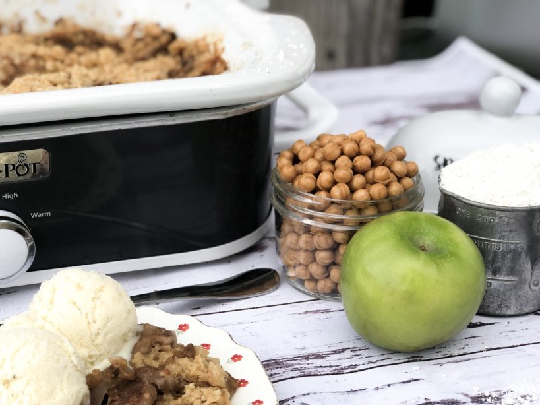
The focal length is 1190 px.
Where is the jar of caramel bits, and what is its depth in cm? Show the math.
Pixel: (335, 202)
Edges: (283, 271), (380, 145)
Size in pixels = √((380 − 283)² + (271 − 145)²) = 159 px
Real size ≈ 9.0 cm
Distance = focal length × real size / size in pixels = 1190 × 9.0 / 159 = 67.4 cm
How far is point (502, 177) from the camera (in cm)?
65.6
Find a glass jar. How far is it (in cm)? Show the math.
Pixel: (324, 231)
Edges: (279, 254), (422, 183)
Size in pixels = √((422 − 279)² + (254 − 183)²) = 160 px
Real size ≈ 9.2 cm
Distance = focal length × real size / size in pixels = 1190 × 9.2 / 160 = 68.4 cm
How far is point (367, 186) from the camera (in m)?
0.671
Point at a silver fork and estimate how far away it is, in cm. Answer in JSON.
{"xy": [184, 292], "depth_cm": 68.5}
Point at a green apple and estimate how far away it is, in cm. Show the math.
Pixel: (410, 280)
Edges: (341, 298), (483, 262)
Size in pixels = √((483 − 341)² + (298 − 262)²) = 146 px
Real size ≈ 7.7 cm
Distance = focal length × real size / size in pixels = 1190 × 7.7 / 146 = 62.8 cm
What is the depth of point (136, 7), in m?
0.864
